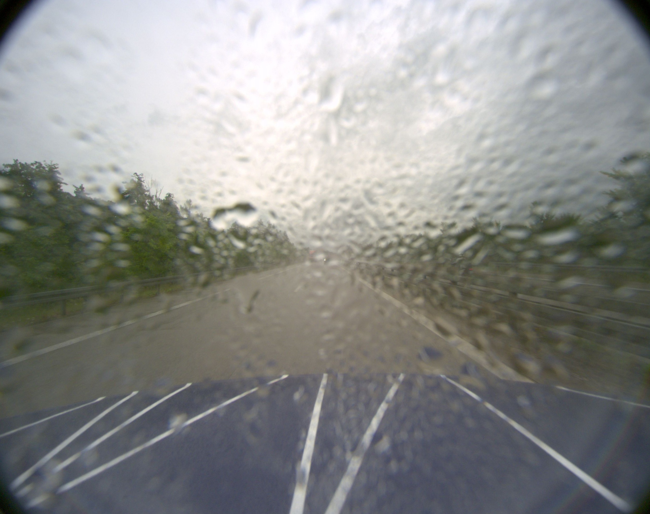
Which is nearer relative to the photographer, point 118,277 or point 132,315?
point 132,315

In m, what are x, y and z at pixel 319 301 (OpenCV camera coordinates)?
(-0.24, 1.51, 8.28)

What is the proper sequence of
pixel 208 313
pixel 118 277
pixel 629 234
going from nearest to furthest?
pixel 208 313 → pixel 118 277 → pixel 629 234

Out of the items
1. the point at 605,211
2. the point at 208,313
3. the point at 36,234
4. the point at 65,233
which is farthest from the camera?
the point at 605,211

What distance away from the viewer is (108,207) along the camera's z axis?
4993 cm

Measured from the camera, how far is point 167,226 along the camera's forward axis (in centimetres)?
1455

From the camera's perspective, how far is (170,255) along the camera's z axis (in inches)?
664

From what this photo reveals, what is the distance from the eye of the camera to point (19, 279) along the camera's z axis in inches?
319

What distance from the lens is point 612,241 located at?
1565 cm

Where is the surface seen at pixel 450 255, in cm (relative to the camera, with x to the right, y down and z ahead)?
(1895, -64, 3479)

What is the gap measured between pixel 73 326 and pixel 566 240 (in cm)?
2856

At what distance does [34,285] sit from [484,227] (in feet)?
117

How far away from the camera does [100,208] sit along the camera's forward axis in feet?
168

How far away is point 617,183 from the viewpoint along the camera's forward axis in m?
14.5

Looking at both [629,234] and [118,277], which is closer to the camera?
[118,277]

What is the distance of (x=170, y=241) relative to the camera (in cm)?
1503

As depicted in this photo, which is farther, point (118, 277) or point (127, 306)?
point (118, 277)

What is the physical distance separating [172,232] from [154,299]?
917cm

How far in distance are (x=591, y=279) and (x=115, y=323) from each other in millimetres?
22513

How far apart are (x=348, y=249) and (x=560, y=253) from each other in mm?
22821

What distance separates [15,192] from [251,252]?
22038 millimetres

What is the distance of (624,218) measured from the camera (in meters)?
14.6

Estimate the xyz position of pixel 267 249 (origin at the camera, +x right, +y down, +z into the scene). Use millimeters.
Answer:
(-11153, -1974, 43618)
